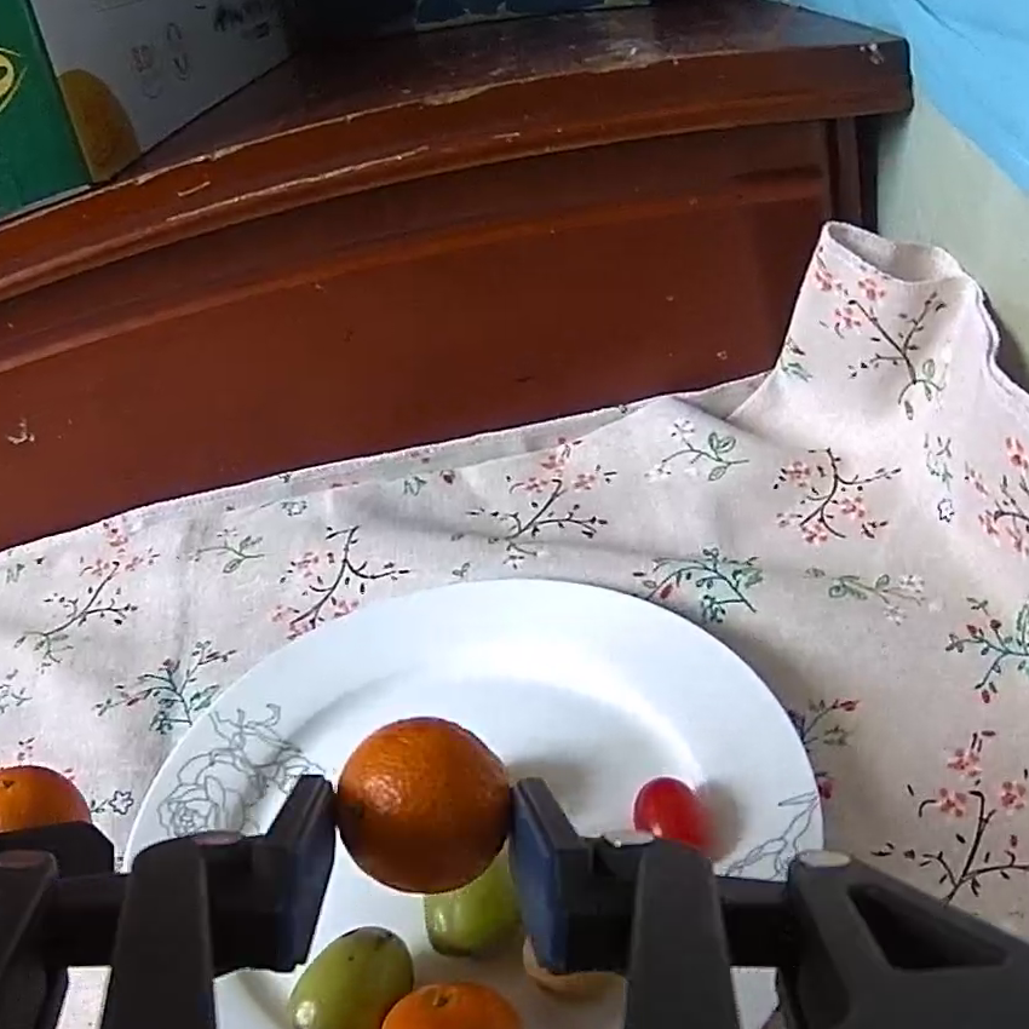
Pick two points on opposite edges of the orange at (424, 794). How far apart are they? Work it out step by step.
Real size: about 2.8 cm
Edge pixels: (424, 718), (424, 894)
Size in the image = 894 - 718 = 176 px
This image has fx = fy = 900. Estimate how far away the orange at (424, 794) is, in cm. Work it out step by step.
Depth = focal length * real size / size in the image = 900 * 2.8 / 176 = 14.3 cm
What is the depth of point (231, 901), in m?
0.096
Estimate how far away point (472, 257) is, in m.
0.339
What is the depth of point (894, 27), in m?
0.261
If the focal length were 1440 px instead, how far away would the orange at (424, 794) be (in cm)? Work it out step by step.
Depth = focal length * real size / size in the image = 1440 * 2.8 / 176 = 22.9 cm
